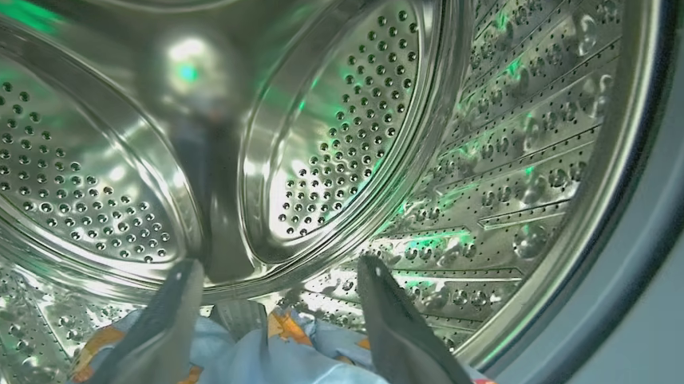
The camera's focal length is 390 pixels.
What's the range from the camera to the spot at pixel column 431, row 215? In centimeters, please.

The camera is 40.5 centimeters from the spot at pixel column 431, row 215.

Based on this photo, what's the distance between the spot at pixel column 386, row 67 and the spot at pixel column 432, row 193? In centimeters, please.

About 13.4 centimeters.

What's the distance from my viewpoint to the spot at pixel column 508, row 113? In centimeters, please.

Maybe 34.1 centimeters.

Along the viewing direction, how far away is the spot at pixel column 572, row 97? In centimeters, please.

Estimated at 28.9 centimeters.

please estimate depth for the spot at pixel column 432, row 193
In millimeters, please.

Roughly 412 millimeters from the viewpoint.

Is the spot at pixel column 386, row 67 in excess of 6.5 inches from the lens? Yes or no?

Yes.

